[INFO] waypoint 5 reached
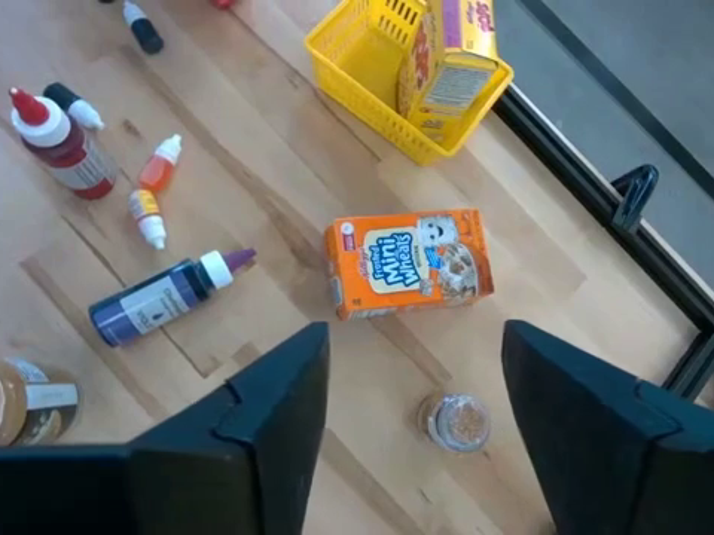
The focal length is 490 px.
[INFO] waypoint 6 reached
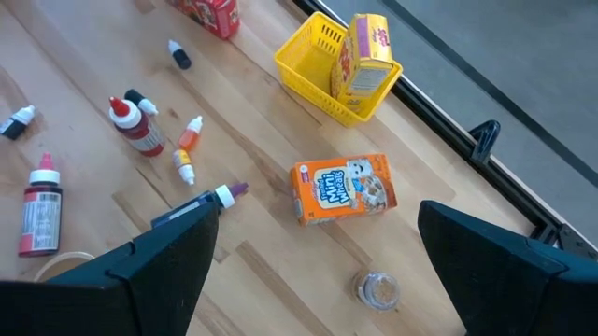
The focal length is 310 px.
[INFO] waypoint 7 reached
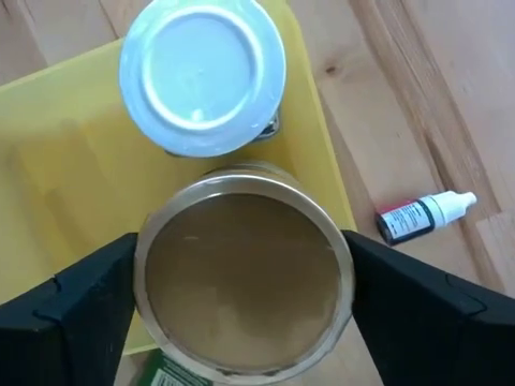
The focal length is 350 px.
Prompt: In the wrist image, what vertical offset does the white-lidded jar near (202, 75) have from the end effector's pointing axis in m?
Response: up by 0.051

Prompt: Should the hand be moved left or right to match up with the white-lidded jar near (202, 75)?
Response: left

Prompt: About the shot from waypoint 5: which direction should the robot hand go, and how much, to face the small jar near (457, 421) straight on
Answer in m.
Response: right by 0.042; down by 0.166

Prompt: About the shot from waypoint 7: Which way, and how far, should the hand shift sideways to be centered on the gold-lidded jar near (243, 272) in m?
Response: left by 0.003

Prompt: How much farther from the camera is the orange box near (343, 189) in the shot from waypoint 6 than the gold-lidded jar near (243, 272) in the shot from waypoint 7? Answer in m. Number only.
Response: 0.284

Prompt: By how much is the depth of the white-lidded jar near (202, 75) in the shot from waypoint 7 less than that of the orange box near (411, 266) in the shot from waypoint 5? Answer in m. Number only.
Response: 0.280

